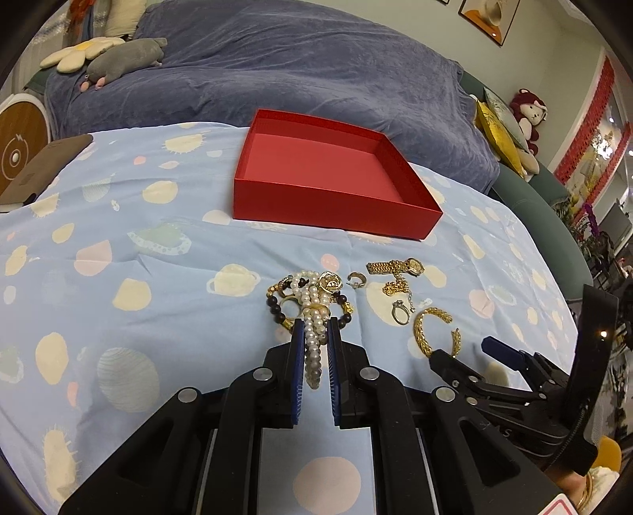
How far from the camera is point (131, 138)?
0.29m

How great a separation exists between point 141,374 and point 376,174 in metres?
0.41

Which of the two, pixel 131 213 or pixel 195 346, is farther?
pixel 131 213

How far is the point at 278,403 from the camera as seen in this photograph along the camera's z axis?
6.4 centimetres

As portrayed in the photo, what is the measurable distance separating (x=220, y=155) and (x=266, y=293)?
0.783 ft

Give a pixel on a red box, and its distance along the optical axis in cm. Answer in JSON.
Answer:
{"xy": [332, 178], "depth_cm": 34.1}

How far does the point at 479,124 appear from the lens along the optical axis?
110.8 centimetres

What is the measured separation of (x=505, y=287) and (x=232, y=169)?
0.45 metres

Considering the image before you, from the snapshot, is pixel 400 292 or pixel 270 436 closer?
pixel 270 436

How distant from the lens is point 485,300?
274 millimetres

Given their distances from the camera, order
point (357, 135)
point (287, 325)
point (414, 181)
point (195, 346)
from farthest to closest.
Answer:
point (357, 135)
point (414, 181)
point (287, 325)
point (195, 346)

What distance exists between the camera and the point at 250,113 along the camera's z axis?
2.282 feet

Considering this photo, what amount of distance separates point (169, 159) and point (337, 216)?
0.827ft

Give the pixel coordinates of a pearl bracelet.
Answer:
[313,317]

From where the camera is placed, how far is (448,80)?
42.11 inches

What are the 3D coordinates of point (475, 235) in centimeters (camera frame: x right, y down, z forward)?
(28.3, -5.6, 37.4)

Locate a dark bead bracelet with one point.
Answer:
(344, 307)

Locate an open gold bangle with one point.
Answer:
[435,331]

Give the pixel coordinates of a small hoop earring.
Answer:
(357,281)

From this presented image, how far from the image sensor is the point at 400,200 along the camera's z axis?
353 mm

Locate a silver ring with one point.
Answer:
(400, 312)

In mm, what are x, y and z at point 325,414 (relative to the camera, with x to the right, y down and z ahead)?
(5, 103, 149)

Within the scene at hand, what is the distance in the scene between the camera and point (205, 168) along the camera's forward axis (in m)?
0.28
